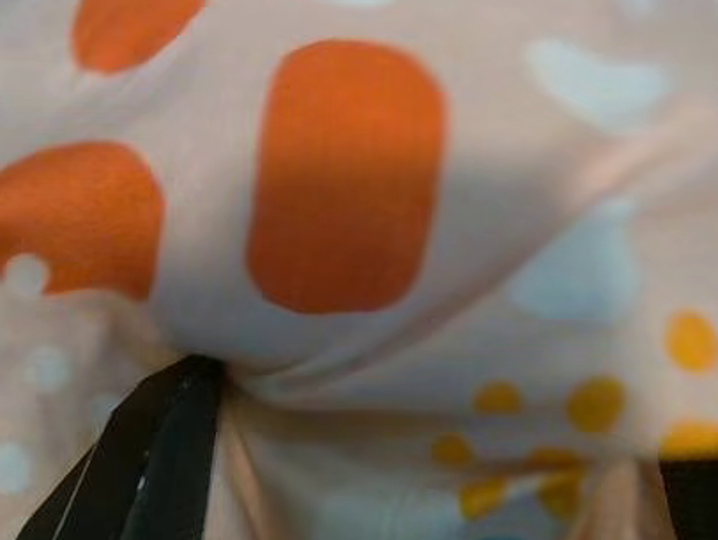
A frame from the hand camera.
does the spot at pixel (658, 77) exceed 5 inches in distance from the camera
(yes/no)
no

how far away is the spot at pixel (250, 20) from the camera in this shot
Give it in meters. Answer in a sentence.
From the viewpoint of this photo, the spot at pixel (250, 20) is 0.086 meters away.

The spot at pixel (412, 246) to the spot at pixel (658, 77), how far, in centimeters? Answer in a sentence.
Taking depth into account, the spot at pixel (412, 246) and the spot at pixel (658, 77) are 3.5 centimeters apart.

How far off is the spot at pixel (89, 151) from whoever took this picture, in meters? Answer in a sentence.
Along the camera's viewing axis, the spot at pixel (89, 151) is 0.088 meters out.

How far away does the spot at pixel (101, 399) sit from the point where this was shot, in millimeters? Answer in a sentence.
The z-distance from the camera to the spot at pixel (101, 399) is 102 millimeters.

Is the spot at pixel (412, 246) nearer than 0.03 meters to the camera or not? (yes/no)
no

